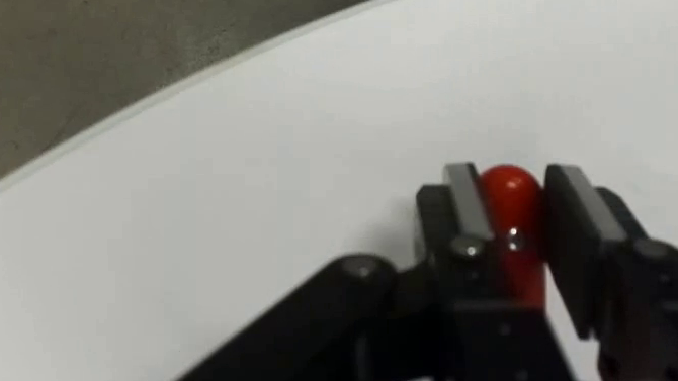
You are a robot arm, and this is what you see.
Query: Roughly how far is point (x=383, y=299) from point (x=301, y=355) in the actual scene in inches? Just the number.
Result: 0.8
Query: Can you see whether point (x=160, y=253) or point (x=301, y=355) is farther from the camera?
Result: point (x=160, y=253)
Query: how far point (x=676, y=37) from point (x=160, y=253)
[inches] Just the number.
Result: 6.0
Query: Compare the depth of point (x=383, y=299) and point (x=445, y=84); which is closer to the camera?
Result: point (x=383, y=299)
